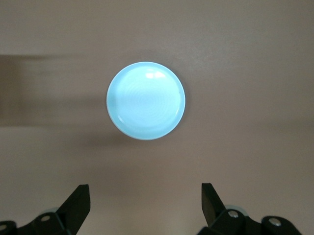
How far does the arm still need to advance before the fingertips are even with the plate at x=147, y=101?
approximately 11.9 inches

